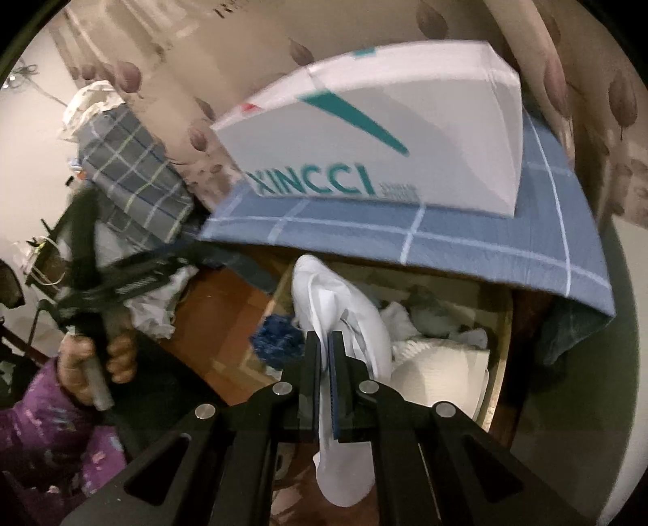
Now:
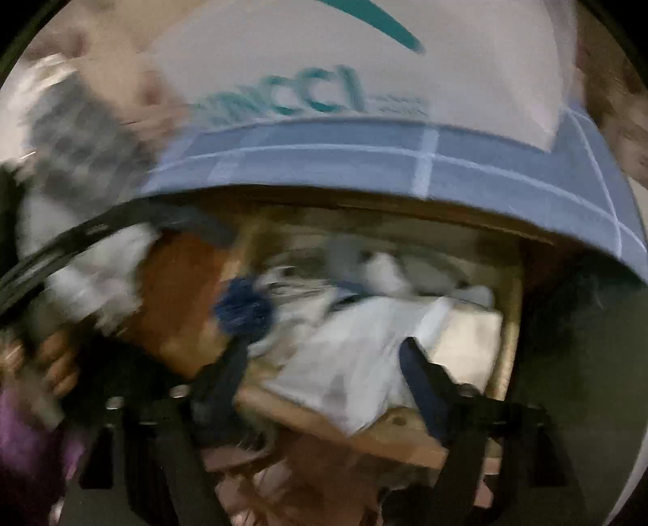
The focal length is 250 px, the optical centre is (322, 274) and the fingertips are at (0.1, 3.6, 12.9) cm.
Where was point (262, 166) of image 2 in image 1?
[298, 234]
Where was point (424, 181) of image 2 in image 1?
[405, 253]
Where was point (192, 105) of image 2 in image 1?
[246, 172]
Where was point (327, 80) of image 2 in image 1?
[347, 172]
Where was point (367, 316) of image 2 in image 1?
[376, 351]
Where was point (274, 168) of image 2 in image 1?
[306, 236]
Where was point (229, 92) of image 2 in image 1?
[275, 169]
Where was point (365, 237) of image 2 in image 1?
[382, 287]
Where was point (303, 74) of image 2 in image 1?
[331, 167]
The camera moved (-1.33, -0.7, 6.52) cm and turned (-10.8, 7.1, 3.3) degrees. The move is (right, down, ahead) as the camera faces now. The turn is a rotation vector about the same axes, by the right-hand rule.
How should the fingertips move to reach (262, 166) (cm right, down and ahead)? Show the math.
Match in image 1: (298, 234)
Lens distortion: too large to triangulate
Depth ~ 15.3 cm
Right of the camera ~ -4.0 cm
Down from the camera ~ -7.3 cm
From the fingertips = (right, down, depth) - fingertips = (-4.0, -7.3, 15.3) - (0.1, 3.6, 12.9) = (-4.1, -10.9, 2.4) cm
Would the fingertips close on that exact spot? no
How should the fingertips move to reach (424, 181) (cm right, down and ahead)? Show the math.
Match in image 1: (405, 253)
Lens distortion: too large to triangulate
Depth ~ 11.1 cm
Right of the camera ~ 5.1 cm
Down from the camera ~ -4.6 cm
From the fingertips = (right, down, depth) - fingertips = (5.1, -4.6, 11.1) - (0.1, 3.6, 12.9) = (5.0, -8.2, -1.8) cm
Would the fingertips close on that exact spot? no
